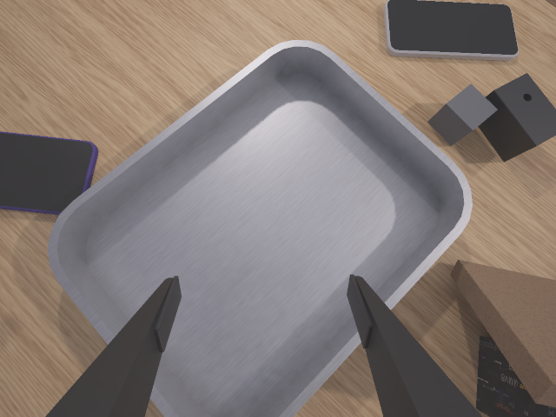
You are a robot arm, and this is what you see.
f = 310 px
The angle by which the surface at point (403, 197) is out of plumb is 90°.
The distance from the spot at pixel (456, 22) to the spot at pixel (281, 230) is 299 mm.
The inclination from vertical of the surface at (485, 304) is 1°.
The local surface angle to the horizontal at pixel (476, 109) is 0°.
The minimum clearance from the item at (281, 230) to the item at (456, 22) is 74 mm.
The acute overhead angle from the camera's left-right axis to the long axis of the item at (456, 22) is 1°.
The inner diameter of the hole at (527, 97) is 8 mm.
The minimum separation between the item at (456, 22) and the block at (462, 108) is 54 mm.
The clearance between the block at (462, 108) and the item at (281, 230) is 42 mm.
